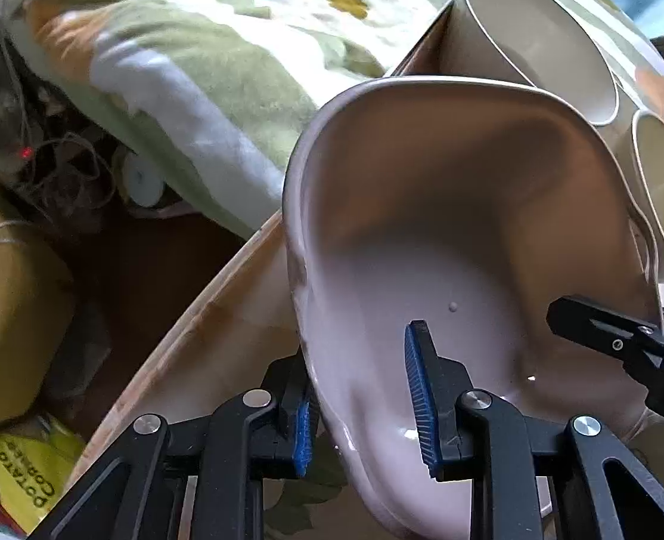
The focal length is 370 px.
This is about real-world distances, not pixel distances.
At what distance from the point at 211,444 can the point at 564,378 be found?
0.514ft

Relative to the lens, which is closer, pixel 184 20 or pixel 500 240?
pixel 500 240

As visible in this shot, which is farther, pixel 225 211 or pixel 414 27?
pixel 414 27

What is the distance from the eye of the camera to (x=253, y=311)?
0.439 ft

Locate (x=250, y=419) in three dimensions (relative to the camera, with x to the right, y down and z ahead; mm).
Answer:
(-19, 33, 75)

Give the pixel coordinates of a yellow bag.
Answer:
[28, 469]

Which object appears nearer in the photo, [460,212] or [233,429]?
[233,429]

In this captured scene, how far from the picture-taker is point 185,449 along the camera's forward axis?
7.1cm

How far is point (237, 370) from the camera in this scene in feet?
0.448

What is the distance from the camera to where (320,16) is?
0.443m

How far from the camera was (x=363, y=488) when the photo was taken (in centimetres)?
8.6

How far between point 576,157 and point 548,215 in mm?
32

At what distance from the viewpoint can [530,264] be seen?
162mm

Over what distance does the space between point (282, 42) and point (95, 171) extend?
2.100 ft

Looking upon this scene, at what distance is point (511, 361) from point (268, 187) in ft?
0.840

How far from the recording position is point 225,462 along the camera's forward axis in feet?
0.206

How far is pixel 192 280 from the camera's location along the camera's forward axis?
0.853 m

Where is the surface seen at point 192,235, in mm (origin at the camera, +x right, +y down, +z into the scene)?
(-350, -79, 869)
